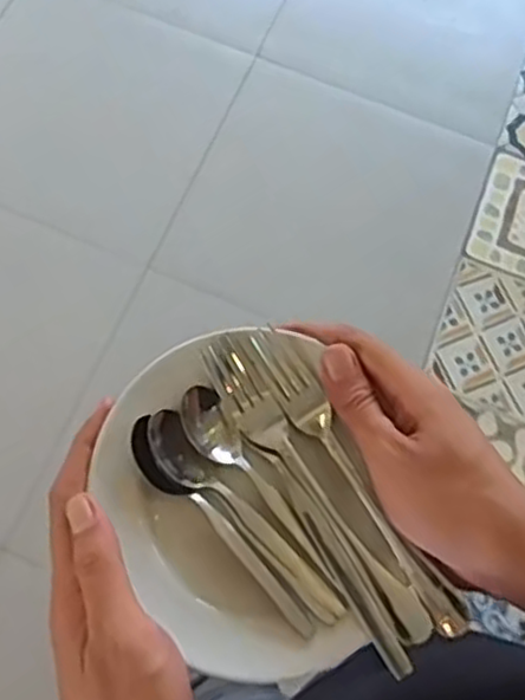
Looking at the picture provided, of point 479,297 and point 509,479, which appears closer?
point 509,479

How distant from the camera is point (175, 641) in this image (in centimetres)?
38.8

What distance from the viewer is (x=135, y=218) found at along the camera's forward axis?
5.683 feet

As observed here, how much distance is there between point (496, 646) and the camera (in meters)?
0.491

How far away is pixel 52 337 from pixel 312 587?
1369 millimetres

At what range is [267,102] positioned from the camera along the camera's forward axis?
1.858m

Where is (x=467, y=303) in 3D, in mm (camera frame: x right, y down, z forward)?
(431, -104, 1680)

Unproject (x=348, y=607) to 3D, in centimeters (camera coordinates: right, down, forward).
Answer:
(4.2, 12.4, 40.7)

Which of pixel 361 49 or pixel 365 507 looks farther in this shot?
pixel 361 49

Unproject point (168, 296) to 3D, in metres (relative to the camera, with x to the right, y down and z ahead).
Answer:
(-0.202, -0.119, 1.682)

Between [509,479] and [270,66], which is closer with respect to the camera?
[509,479]

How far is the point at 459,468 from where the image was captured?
0.386m

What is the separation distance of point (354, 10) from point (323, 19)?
0.316ft

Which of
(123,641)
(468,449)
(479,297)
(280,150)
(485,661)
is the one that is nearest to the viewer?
(123,641)

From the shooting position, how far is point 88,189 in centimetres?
169.5

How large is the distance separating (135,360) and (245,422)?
49.43 inches

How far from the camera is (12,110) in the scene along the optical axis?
1677 millimetres

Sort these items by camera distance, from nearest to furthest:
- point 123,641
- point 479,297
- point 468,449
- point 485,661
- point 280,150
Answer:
point 123,641 → point 468,449 → point 485,661 → point 479,297 → point 280,150

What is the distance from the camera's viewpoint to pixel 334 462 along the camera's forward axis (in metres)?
0.424

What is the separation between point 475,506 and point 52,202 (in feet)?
4.774

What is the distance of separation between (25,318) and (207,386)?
134.9 centimetres

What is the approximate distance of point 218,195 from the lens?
1872 mm

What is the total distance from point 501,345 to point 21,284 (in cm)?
102.0
